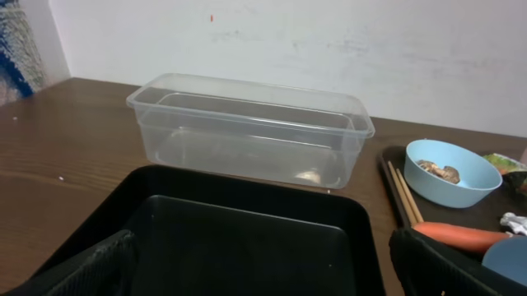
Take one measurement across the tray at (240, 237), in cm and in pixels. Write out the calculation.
Physical size ~ 27.5 cm
Edge pixels: (76, 230), (370, 230)
Size in pixels = 370 - 76 = 294 px
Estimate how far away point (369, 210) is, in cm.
34.8
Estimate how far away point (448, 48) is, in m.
0.512
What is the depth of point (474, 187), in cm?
37.0
